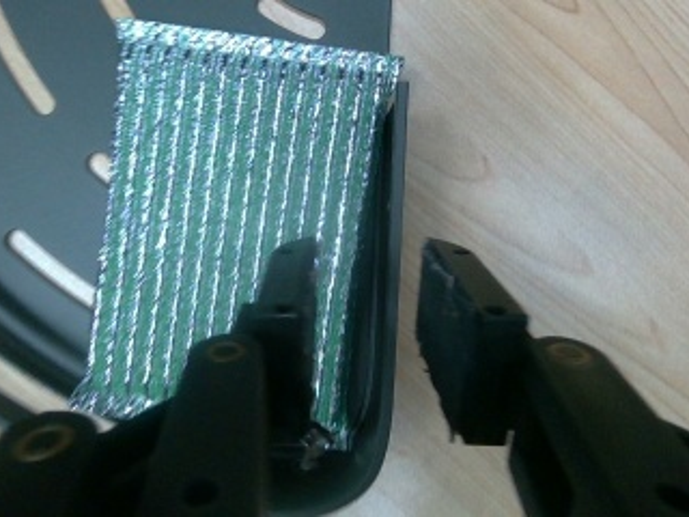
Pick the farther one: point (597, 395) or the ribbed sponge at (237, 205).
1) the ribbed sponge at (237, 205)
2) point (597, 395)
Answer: 1
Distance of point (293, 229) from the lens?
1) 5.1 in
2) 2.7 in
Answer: 1
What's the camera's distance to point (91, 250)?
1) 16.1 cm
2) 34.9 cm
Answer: 1
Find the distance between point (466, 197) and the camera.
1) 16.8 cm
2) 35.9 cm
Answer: 1
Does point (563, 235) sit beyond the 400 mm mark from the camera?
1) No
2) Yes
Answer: 1
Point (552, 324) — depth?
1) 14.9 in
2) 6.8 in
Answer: 2
